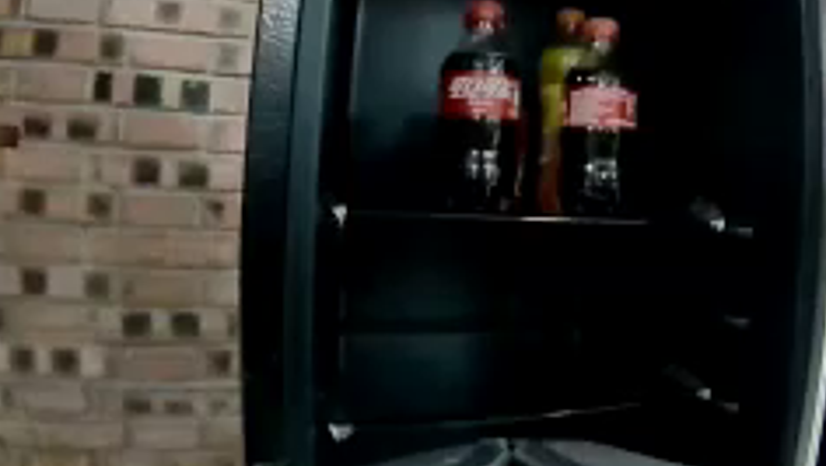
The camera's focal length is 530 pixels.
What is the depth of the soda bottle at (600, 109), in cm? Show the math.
Real size ≈ 16.1 cm
Edge pixels: (587, 216), (611, 21)
Size in the image = √((611 - 587)² + (216 - 21)²) = 196 px
Distance from the camera = focal length · real size / size in the image = 530 · 16.1 / 196 = 43.5 cm
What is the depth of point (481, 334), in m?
0.599
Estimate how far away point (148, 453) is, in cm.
71.3
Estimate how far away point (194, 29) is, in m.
0.736
